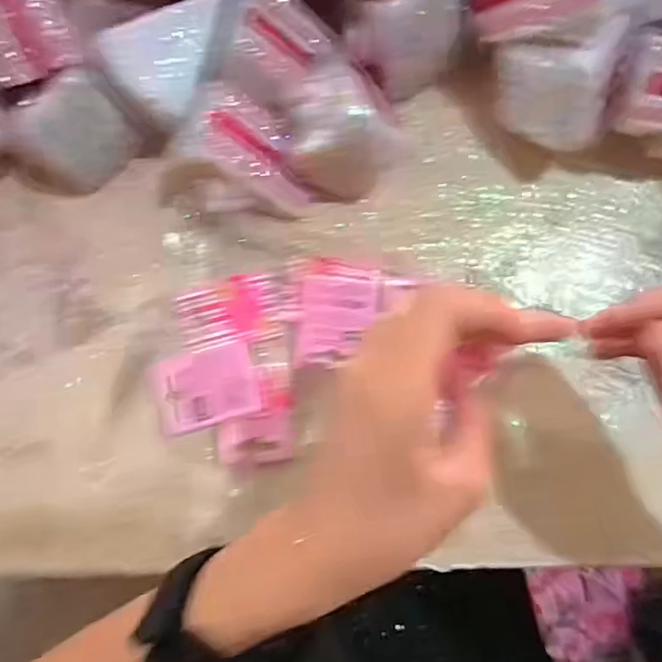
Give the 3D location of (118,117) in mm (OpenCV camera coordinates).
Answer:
(-131, -131, 358)

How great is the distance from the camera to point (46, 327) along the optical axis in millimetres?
372

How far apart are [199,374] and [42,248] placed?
135 millimetres

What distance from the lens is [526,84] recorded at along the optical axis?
0.352 meters

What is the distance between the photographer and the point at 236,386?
14.24 inches

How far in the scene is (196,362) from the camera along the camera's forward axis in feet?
1.188

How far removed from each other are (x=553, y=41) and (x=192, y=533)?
35.5 cm

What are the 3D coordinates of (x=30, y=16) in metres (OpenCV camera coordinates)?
(-0.170, -0.179, 0.329)

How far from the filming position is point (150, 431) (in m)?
0.358

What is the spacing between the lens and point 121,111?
356 millimetres

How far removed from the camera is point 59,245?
38.0 cm

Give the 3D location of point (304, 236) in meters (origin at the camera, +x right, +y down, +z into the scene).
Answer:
(-0.017, -0.062, 0.381)

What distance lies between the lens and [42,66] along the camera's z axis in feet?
1.116

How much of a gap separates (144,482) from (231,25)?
283 millimetres

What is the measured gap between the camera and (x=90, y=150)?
36.3cm

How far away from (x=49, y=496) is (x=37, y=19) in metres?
0.280

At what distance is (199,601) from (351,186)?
25.6 centimetres

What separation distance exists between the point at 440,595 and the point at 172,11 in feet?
1.479
